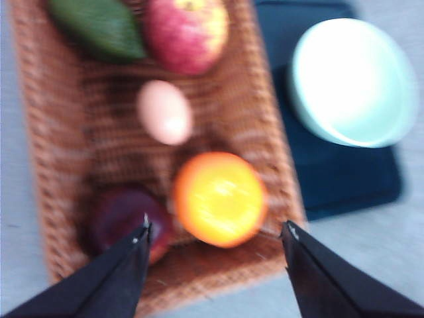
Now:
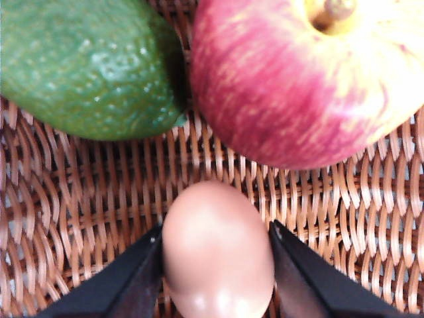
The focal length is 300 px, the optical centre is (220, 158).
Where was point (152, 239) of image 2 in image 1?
on the gripper
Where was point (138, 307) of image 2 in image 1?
on the gripper
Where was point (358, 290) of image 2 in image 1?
on the gripper
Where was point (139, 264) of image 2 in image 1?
on the gripper
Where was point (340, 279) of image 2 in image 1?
on the gripper
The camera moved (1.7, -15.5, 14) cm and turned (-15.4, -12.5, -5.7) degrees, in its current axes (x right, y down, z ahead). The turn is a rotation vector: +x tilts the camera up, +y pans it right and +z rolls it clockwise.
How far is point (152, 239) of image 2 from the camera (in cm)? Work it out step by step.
Match in image 1: it moves with the camera, so can't triangulate
Depth by eye: about 10.6 cm
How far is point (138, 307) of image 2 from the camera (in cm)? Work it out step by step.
Match in image 1: it moves with the camera, so can't triangulate
Depth by eye: about 8.9 cm
